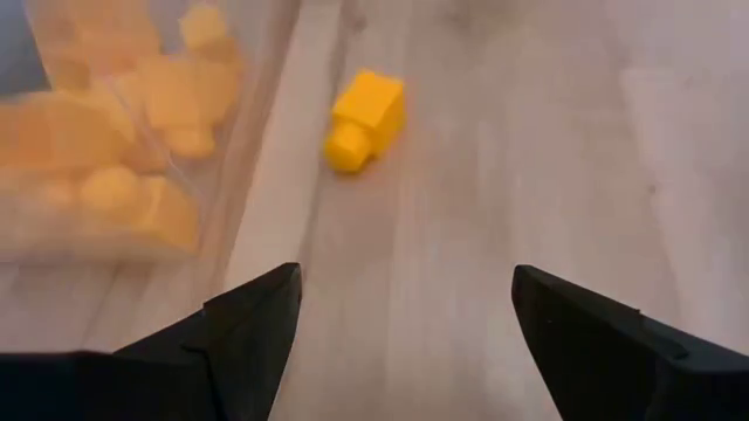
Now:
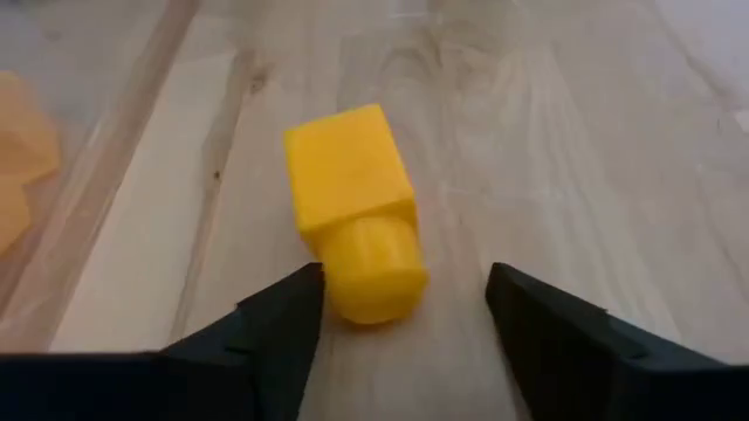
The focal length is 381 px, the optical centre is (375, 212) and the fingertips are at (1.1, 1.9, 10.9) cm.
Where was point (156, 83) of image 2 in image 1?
[292, 20]
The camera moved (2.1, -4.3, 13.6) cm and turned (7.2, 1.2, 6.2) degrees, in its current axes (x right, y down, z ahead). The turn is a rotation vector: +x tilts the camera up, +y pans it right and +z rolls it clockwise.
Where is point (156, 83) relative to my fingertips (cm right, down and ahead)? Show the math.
Same point in image 1: (292, 20)
Lens distortion: small
Corrected for the turn = (292, 20) rotated by (-7.2, -1.2, -6.2) degrees = (271, 86)
Parallax in x = 271 - 156 = 115 px
Pixels from centre = 271 - 375 = -104 px
Depth = (focal length * move right - pixels from centre * move ahead) / parallax = (381 * 2.1 - (-104) * 13.6) / 115 = (800.1 - (-1414.4)) / 115 = 2214.5 / 115 = 19.3 cm
Right of the camera: about -11.3 cm
Down from the camera: about -6.6 cm
Offset = (right, down, depth) - fingertips = (-11.3, -6.6, 19.3) - (1.1, 1.9, 10.9) = (-12.4, -8.5, 8.4) cm
Between the fingers? no
